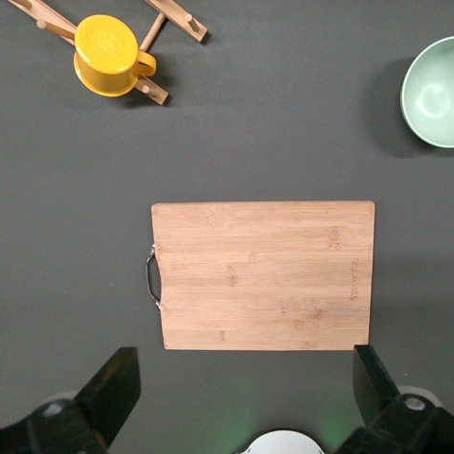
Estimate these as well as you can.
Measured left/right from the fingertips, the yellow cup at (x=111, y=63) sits 0.172 m left.
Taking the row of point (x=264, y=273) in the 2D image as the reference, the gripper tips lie below it.
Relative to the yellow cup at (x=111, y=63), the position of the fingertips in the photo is lower.
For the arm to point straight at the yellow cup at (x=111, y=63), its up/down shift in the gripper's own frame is 0.230 m up.
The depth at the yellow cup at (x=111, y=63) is 0.416 m.
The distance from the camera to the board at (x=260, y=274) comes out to 0.565 m.
